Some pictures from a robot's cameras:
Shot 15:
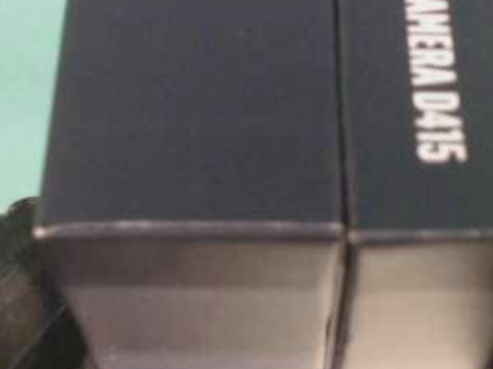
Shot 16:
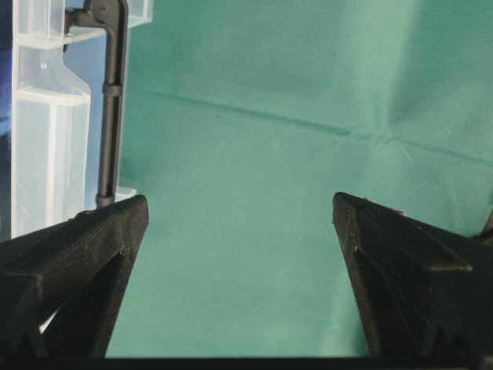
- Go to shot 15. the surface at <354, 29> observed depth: 4 in.
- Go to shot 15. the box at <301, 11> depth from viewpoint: 4 in.
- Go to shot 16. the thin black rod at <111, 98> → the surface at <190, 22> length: 4 in.
